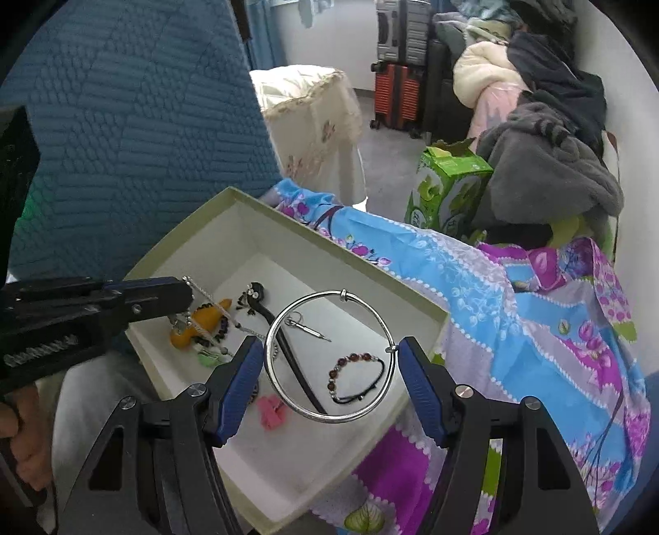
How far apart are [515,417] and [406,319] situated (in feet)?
0.42

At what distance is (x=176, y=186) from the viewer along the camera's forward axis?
0.22m

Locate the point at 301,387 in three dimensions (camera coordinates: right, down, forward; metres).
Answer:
(-0.024, 0.107, 0.224)

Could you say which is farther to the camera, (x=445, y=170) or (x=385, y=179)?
(x=385, y=179)

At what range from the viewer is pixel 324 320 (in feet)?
0.86

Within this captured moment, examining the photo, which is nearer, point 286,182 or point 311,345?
point 311,345

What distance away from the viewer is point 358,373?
0.746ft

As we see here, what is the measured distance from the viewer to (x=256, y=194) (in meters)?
0.34

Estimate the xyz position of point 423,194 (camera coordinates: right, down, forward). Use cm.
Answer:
(25.4, -21.0, 60.9)

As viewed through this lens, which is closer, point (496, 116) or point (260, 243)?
point (260, 243)

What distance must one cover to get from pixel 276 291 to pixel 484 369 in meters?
0.24

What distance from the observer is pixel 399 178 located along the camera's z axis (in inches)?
40.67

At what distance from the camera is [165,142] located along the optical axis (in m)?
0.19

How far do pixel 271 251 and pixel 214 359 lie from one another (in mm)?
136

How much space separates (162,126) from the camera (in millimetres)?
178

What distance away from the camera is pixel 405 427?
18.1 centimetres

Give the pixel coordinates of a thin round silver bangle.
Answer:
(329, 415)

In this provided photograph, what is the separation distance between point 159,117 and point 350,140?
0.50 metres
